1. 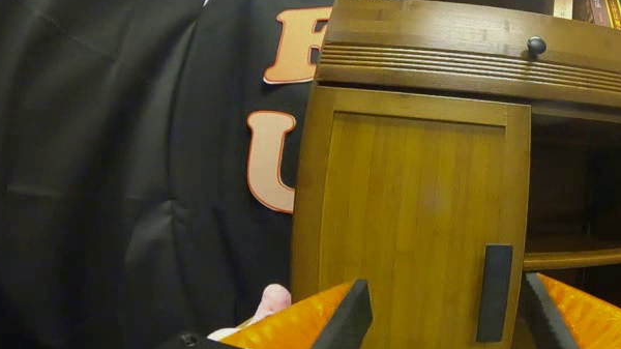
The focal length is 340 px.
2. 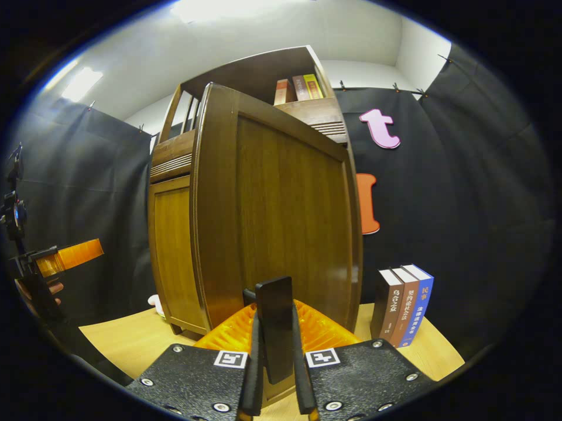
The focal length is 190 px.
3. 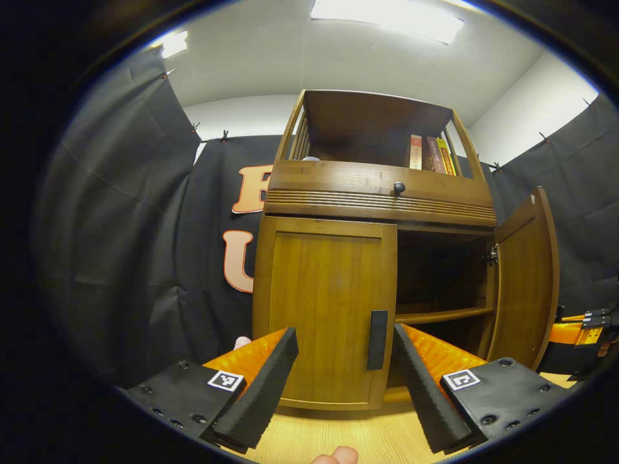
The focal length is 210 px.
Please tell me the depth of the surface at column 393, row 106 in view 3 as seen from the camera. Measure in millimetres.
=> 632 millimeters.
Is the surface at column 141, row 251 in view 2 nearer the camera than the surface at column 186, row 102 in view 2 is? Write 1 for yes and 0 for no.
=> 1
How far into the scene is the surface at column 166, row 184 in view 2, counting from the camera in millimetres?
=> 473 millimeters.
